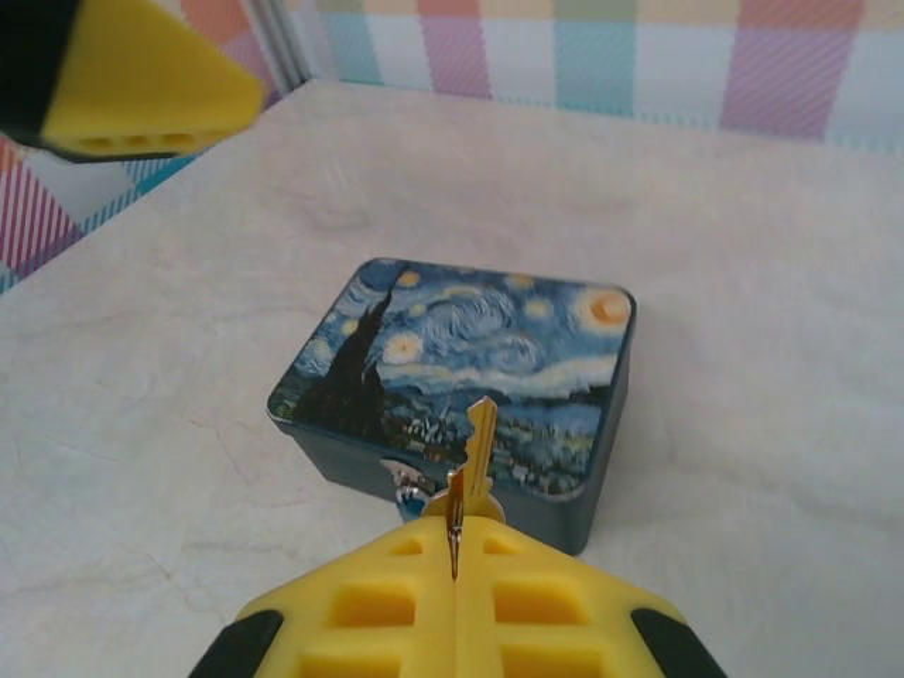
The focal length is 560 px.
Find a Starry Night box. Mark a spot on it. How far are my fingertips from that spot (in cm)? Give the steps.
Where the fingertips would meet: at (454, 550), depth: about 9.3 cm
Starry Night box: at (418, 339), depth: about 30.6 cm
Ahead = object depth - fingertip depth = 30.6 - 9.3 = 21.3 cm
Right of the fingertips: about -1.6 cm
Down from the fingertips: about -3.6 cm
Straight-line distance = sqrt(ahead^2 + right^2 + down^2) = sqrt(21.3^2 + (-1.6)^2 + (-3.6)^2) = 21.7 cm
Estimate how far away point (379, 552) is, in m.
0.079
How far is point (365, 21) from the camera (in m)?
0.698
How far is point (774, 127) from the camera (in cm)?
50.1
